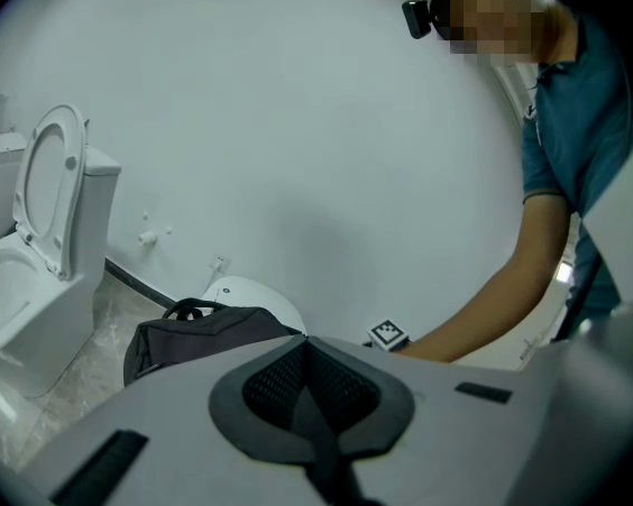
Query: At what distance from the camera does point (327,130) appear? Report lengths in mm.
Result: 597 mm
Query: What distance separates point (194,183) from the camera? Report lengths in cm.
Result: 55.6 cm
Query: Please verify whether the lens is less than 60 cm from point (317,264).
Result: No
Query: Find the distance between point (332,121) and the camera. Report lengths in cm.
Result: 58.7 cm
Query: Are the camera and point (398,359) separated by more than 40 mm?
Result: Yes
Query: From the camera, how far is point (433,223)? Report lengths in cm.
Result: 85.8 cm
